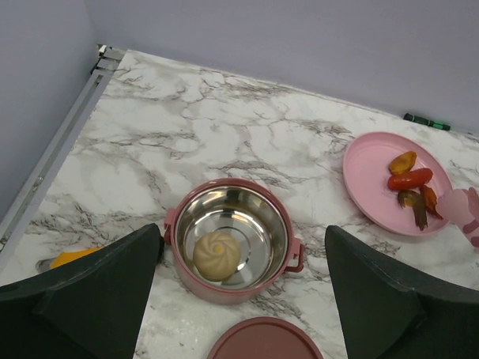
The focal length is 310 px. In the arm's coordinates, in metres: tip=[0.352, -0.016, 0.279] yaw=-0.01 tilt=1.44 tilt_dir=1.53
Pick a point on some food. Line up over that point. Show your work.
Food: at (216, 252)
Going straight down, the gripper lands at: (204, 324)
Gap right in the image ~ 0.006 m
Gap up in the image ~ 0.075 m
Image right, in the arm's axes = (cos(yaw), sin(yaw)) = (cos(-0.01), sin(-0.01)) = (1.000, -0.010)
Image up, in the arm's axes = (-sin(yaw), cos(yaw)) = (0.010, 1.000)
Move = gap right * image right + gap up * image up = 0.006 * (1.000, -0.010) + 0.075 * (0.010, 1.000) = (0.007, 0.075) m
Target = tip + move = (0.352, -0.016) + (0.007, 0.075) = (0.359, 0.059) m
Distance to move = sqrt(0.007**2 + 0.075**2) = 0.075 m
Lined up before moving (within 0.02 m)? 0.075 >= 0.02, so no
